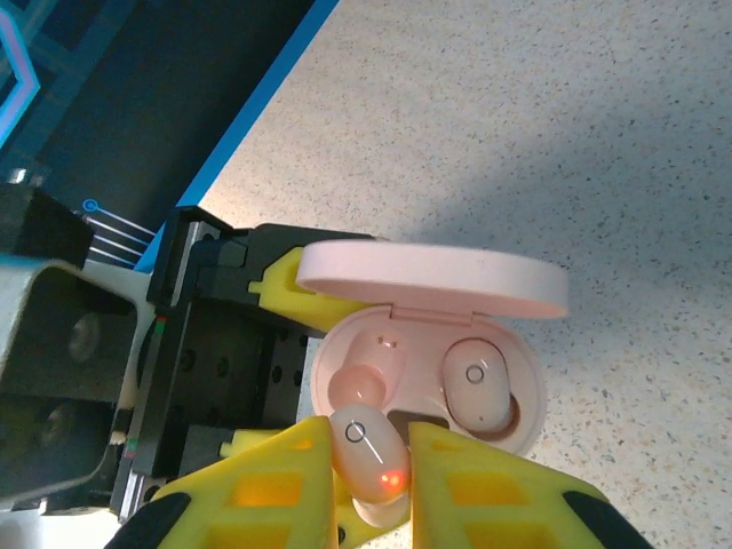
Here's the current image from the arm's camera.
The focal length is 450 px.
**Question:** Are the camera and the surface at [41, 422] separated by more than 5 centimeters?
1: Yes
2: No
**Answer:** 1: Yes

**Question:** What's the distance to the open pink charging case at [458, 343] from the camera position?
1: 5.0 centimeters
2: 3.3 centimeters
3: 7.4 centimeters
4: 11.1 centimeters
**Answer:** 4: 11.1 centimeters

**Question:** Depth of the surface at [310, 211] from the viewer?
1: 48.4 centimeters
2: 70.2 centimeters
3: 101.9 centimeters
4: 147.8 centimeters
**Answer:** 1: 48.4 centimeters

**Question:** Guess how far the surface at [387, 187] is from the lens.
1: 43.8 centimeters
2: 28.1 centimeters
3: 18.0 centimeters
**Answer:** 1: 43.8 centimeters

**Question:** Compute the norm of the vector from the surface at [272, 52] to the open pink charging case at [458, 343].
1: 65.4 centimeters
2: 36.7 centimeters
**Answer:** 1: 65.4 centimeters

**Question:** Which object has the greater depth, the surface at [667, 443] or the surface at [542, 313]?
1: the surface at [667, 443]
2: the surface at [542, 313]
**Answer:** 1: the surface at [667, 443]

